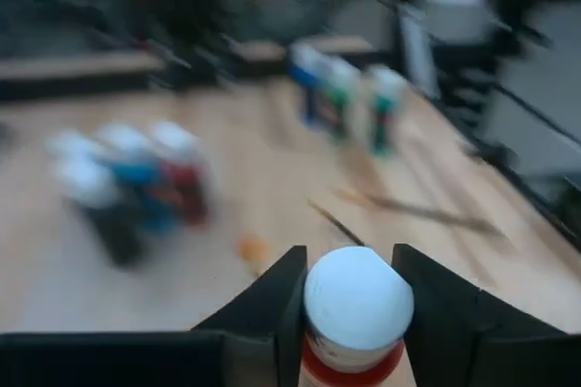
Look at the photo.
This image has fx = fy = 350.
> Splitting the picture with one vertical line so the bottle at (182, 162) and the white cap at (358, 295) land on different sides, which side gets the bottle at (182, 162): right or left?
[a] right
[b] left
b
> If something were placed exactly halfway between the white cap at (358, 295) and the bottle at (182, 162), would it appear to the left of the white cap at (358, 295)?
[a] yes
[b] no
a
